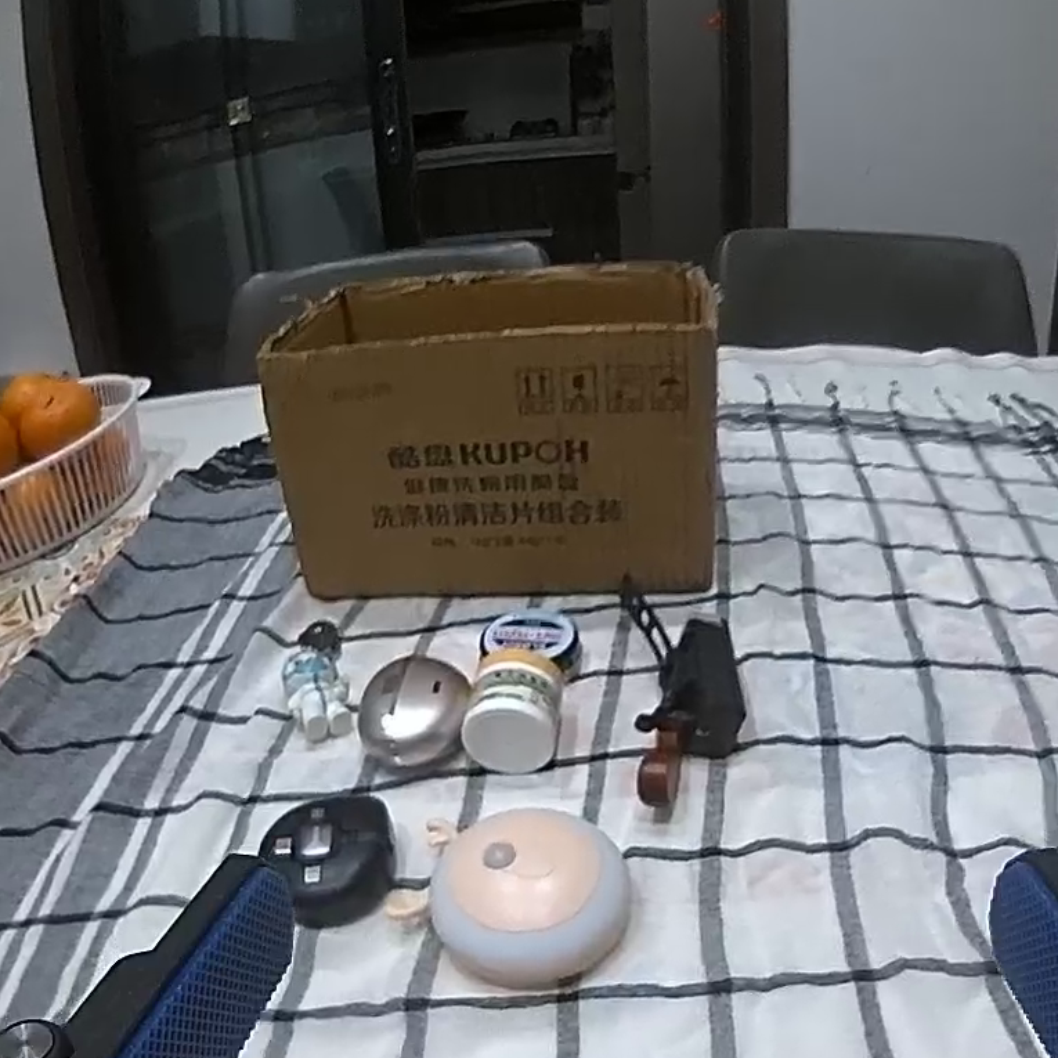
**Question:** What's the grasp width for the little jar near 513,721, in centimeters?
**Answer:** 3.8 cm

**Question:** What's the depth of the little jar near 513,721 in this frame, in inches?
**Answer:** 13.4 in

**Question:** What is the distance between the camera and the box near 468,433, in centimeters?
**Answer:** 40.3 cm

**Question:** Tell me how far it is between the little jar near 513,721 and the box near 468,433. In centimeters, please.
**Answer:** 14.9 cm

